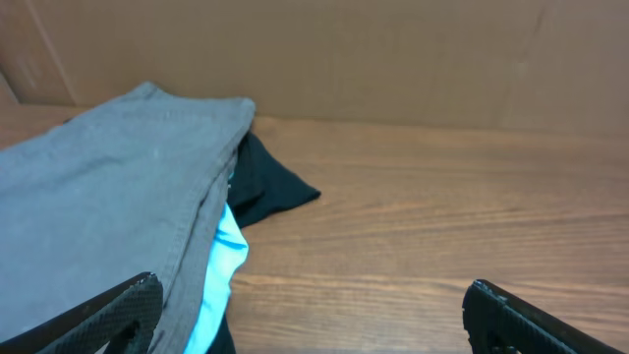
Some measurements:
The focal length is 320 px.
> Down or up: in the picture, where is the cloth at [114, 182] compared with the light blue shirt at [230, 247]? Return JSON.
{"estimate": "up"}
> Toward which side of the frame must the cloth at [114, 182] be moved to get to the light blue shirt at [230, 247]? Say left or right. Return JSON.
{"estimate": "right"}
> Would the fingertips stop short of being level with the cloth at [114, 182] if the gripper moved 0.5 metres the way it points? Return JSON.
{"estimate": false}
